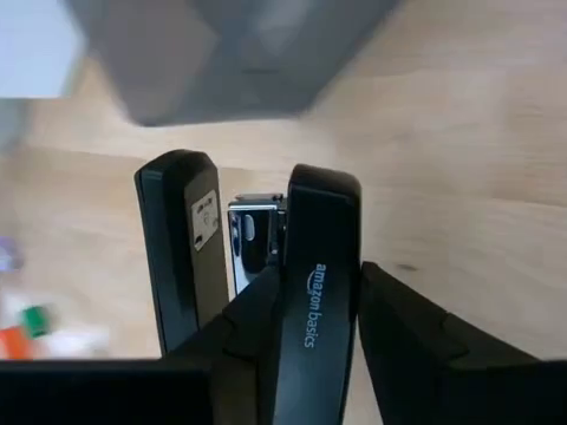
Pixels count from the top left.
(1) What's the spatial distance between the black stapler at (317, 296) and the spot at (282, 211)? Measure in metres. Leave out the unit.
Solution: 0.024
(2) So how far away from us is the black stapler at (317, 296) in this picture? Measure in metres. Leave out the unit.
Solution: 0.097
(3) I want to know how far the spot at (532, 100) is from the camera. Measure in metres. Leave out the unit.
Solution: 0.136
